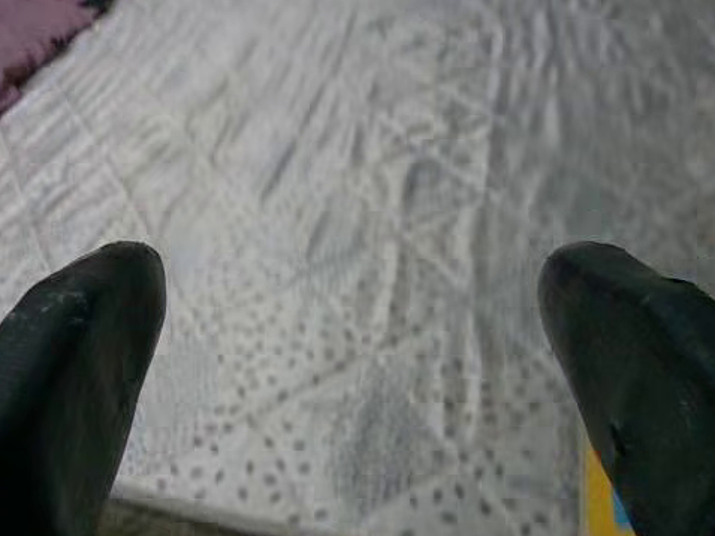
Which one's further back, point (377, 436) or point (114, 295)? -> point (377, 436)
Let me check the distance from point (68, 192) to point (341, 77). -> 35.9 centimetres
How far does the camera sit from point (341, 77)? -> 76.5 centimetres
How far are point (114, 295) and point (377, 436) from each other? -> 37.1 centimetres
